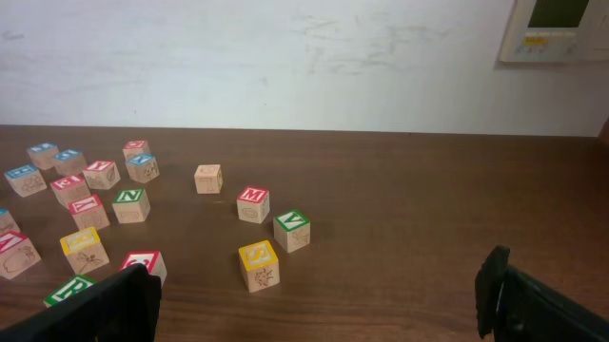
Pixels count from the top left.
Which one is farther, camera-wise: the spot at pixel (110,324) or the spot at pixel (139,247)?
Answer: spot at pixel (139,247)
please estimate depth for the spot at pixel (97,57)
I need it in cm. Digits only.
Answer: 56.3
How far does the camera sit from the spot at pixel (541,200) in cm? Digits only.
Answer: 42.1
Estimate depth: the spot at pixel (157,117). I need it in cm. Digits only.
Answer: 62.1
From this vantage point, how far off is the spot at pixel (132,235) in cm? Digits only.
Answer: 35.6
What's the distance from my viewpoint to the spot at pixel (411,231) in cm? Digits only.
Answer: 36.5
